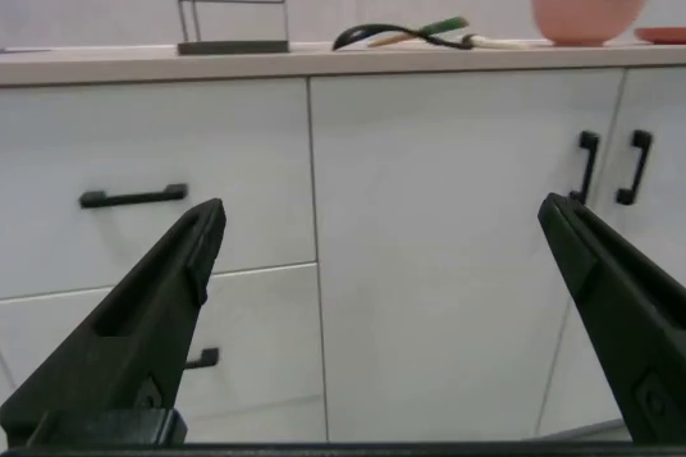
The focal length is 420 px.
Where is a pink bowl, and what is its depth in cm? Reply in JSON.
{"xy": [577, 23], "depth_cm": 55.6}
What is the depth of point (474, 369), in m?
0.679
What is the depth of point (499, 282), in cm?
61.6
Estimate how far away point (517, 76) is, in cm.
48.8
